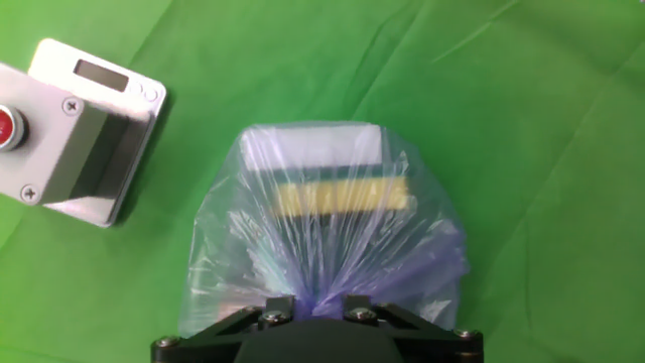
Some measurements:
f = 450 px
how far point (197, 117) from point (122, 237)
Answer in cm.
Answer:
about 11.8 centimetres
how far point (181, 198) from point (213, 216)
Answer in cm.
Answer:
about 8.7 centimetres
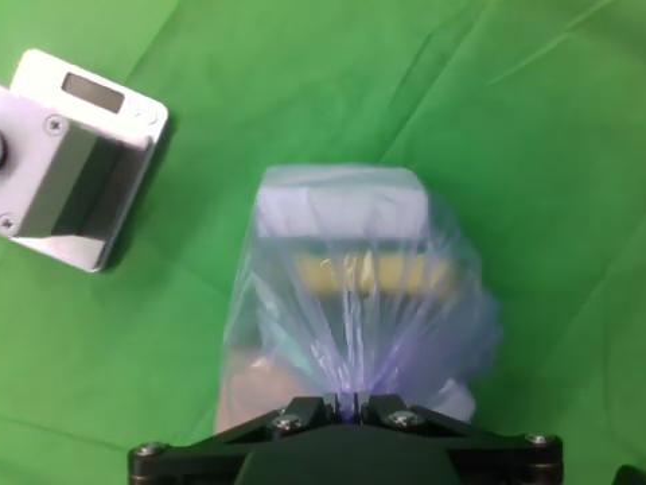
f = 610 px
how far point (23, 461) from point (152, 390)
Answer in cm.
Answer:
about 11.1 centimetres
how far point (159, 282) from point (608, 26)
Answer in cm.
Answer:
about 38.7 centimetres
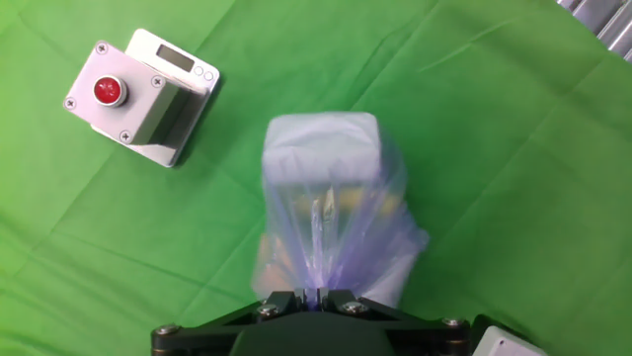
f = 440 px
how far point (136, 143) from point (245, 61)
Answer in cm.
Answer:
about 15.7 centimetres
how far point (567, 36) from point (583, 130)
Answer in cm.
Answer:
about 10.8 centimetres
